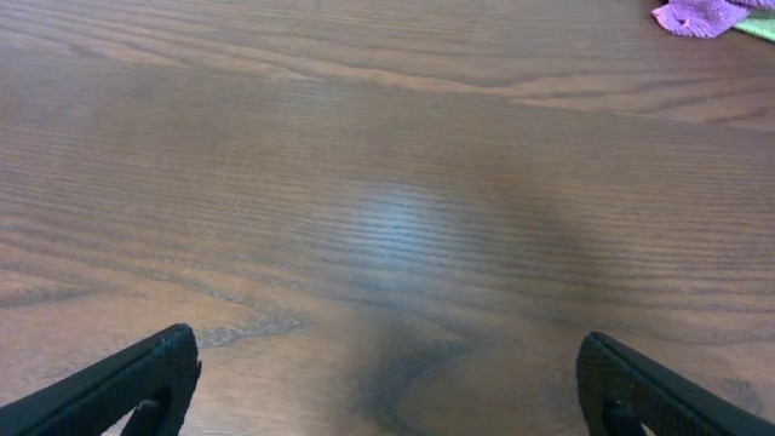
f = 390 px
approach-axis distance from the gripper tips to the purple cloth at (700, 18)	29.8cm
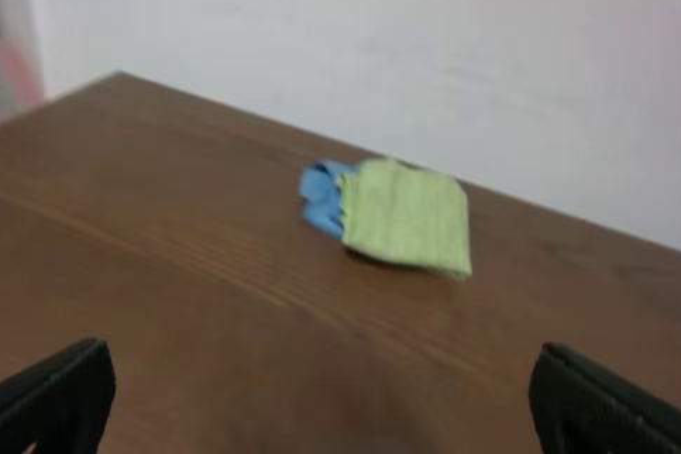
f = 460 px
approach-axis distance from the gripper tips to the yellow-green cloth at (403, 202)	39.1cm
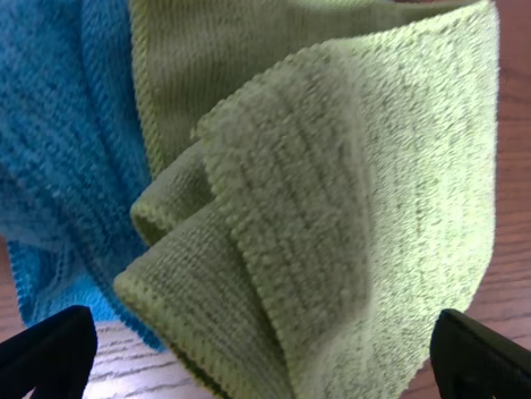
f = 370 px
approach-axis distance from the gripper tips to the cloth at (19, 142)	2.0cm
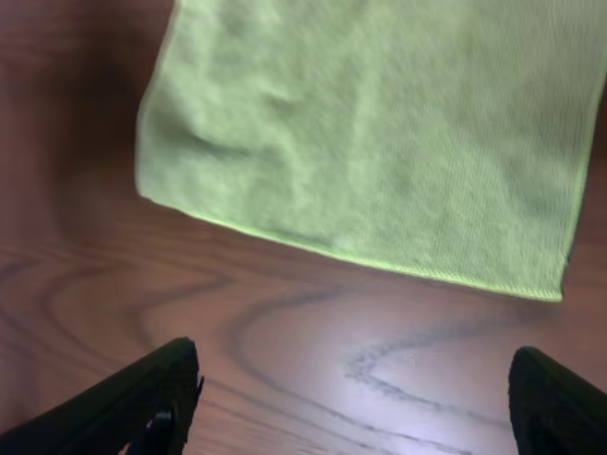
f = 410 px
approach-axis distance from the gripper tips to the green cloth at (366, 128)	16.7cm
